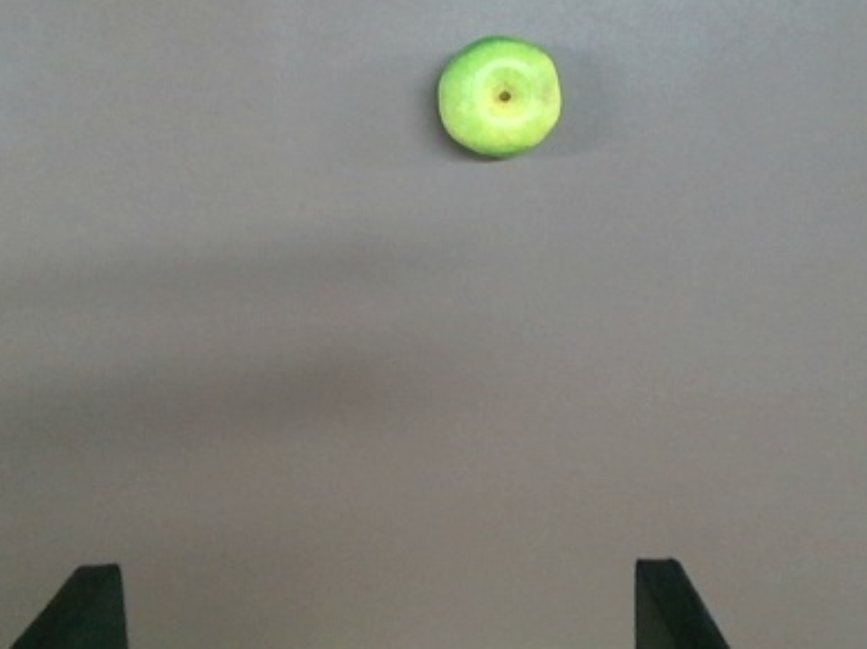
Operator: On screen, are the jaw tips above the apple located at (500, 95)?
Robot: No.
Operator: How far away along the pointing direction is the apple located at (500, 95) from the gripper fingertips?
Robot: About 40.9 cm, forward only.
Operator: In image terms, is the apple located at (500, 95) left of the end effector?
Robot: no
